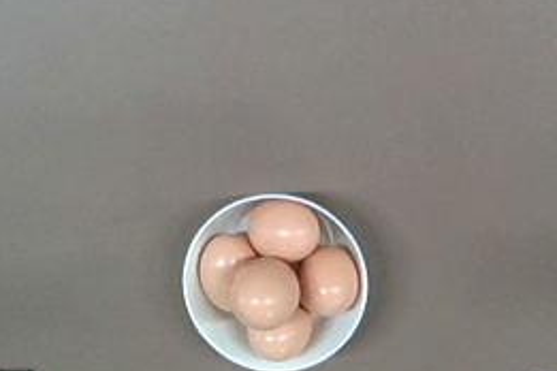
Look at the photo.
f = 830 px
How wide does the hand have to open to take the orange-brown egg seen at column 327, row 271 (inches)? Tell me briefly.
I'd put it at 1.4 in.
Compute the depth of the orange-brown egg seen at column 327, row 271 in camera coordinates. Use inches. Tell me briefly.
Roughly 20.4 in.
